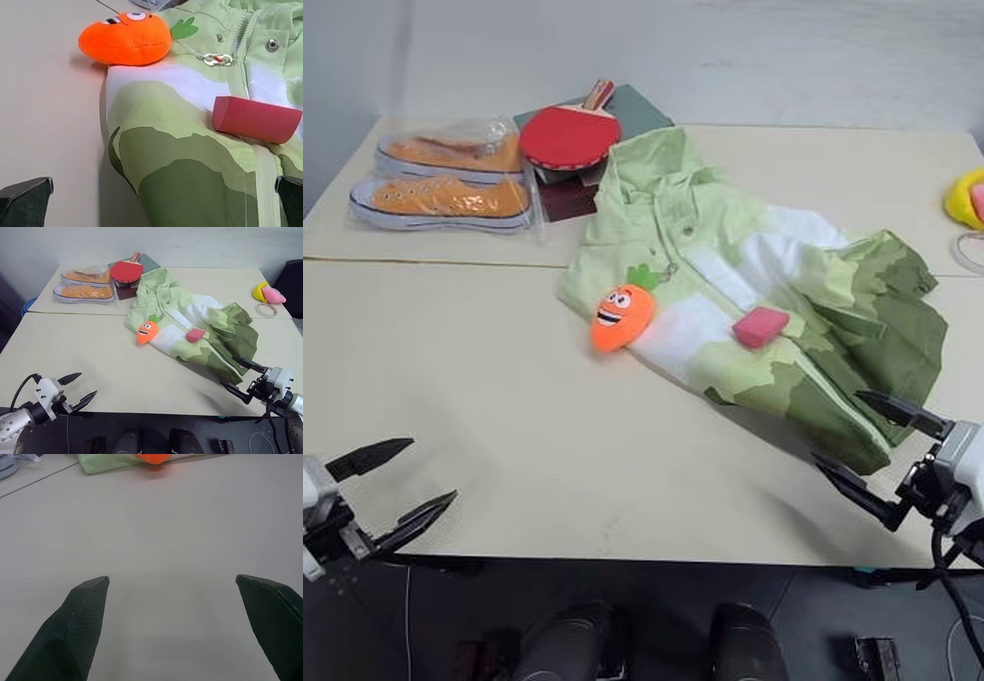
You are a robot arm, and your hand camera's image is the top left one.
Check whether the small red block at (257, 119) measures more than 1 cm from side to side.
yes
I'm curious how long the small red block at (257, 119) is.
5.0 cm
